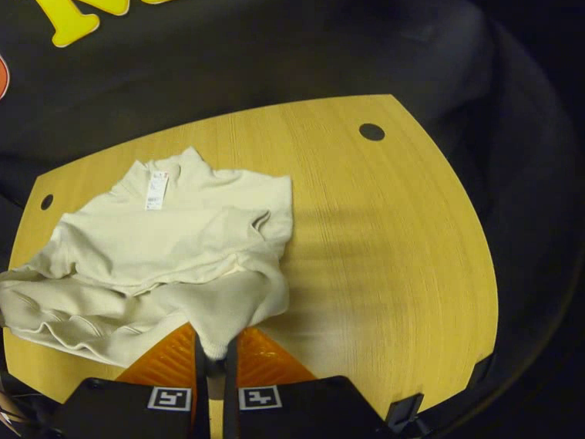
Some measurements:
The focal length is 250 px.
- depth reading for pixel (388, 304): 33.3 cm
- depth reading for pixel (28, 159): 40.1 cm
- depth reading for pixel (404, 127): 49.0 cm
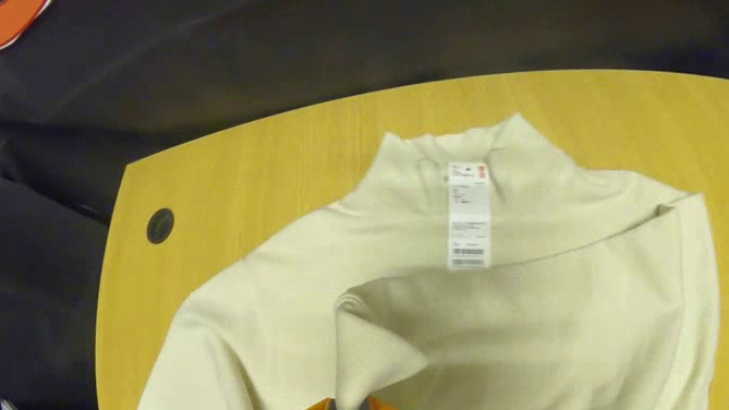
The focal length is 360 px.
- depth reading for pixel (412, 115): 40.5 cm
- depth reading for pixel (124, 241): 44.9 cm
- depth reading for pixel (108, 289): 42.0 cm
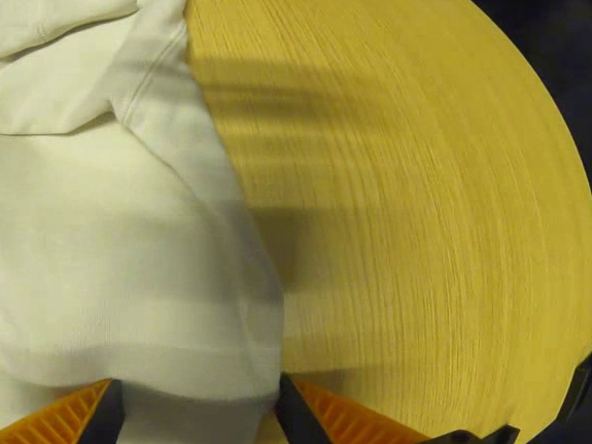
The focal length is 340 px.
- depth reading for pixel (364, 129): 17.2 cm
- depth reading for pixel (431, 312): 16.2 cm
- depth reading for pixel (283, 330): 13.9 cm
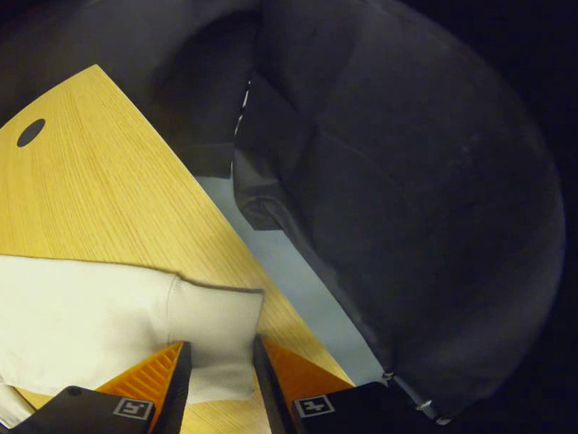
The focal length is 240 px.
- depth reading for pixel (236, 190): 101.9 cm
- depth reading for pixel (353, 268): 71.5 cm
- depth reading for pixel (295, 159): 62.2 cm
